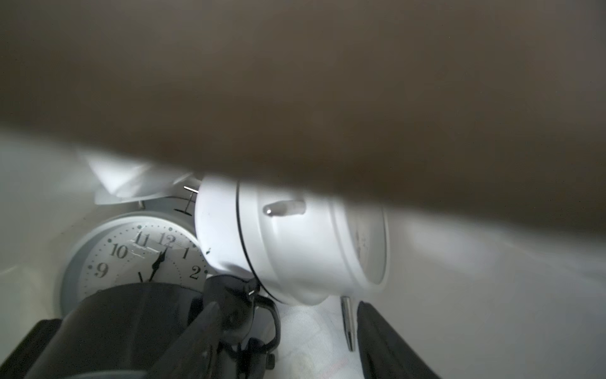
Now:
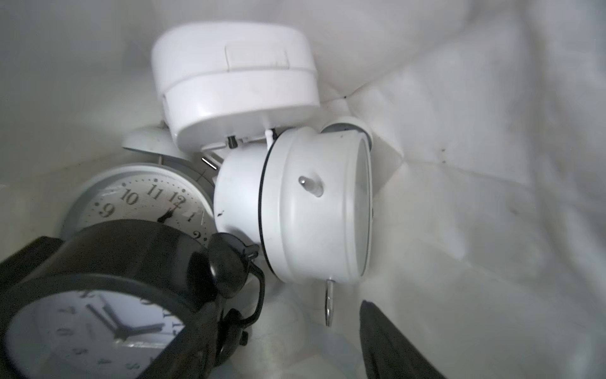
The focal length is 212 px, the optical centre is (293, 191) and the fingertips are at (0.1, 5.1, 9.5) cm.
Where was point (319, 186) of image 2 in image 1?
[298, 204]
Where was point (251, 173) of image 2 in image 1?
[226, 204]
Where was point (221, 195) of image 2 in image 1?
[204, 232]
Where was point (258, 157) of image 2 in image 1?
[228, 186]
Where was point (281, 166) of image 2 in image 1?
[253, 193]
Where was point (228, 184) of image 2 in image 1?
[208, 218]
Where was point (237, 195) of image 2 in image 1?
[220, 228]
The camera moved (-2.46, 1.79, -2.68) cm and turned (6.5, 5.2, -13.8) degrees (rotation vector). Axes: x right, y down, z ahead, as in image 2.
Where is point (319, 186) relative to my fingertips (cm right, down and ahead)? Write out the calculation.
Match in image 1: (298, 204)
Lens distortion: small
Without the rotation = (298, 204) rotated by (-6.5, -5.2, 13.8) degrees = (273, 227)
Shift in x = 273 - 319 = -46 px
Pixels from centre = 273 - 293 = -20 px
Depth = (focal length × move right - pixels from centre × move ahead) / shift = (212 × (-2.46) - (-20) × (-2.68)) / (-46) = (-521.52 - 53.6) / (-46) = -575.12 / (-46) = 12.5 cm
Right of the camera = (x - centre x) × depth / focal length = (319 - 293) × 12.5 / 212 = 1.5 cm
Down from the camera = (y - centre y) × depth / focal length = (186 - 191) × 12.5 / 212 = -0.3 cm
From the fingertips = (right, down, depth) - fingertips = (1.5, -0.3, 12.5) - (0.1, 5.1, 9.5) = (1.4, -5.4, 3.0) cm
Between the fingers? no
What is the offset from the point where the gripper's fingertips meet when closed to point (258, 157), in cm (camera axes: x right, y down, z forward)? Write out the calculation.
Match in image 1: (228, 186)
Lens distortion: small
Without the rotation = (228, 186) rotated by (-6.5, -5.2, 13.8) degrees = (207, 192)
Shift in x = 207 - 258 = -51 px
Pixels from centre = 207 - 293 = -86 px
Depth = (focal length × move right - pixels from centre × move ahead) / shift = (212 × (-2.46) - (-86) × (-2.68)) / (-51) = (-521.52 - 230.48) / (-51) = -752 / (-51) = 14.7 cm
Right of the camera ≈ -2.5 cm
Down from the camera ≈ -2.2 cm
From the fingertips = (right, down, depth) - fingertips = (-2.5, -2.2, 14.7) - (0.1, 5.1, 9.5) = (-2.6, -7.3, 5.2) cm
Between the fingers? no
